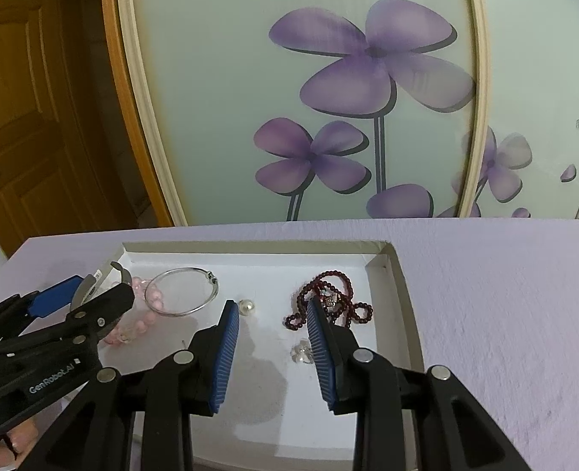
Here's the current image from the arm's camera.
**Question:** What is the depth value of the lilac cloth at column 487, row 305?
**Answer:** 18.3 cm

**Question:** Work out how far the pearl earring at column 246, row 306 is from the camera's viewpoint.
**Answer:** 20.9 cm

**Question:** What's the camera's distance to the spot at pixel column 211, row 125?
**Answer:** 56.4 cm

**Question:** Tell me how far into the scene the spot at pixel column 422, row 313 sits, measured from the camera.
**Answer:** 19.1 cm

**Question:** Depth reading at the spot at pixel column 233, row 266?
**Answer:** 25.4 cm

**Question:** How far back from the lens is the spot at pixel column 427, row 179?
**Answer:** 60.4 cm

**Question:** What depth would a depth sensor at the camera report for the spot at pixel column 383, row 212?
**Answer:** 67.3 cm

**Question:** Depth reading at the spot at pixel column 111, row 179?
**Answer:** 153.7 cm

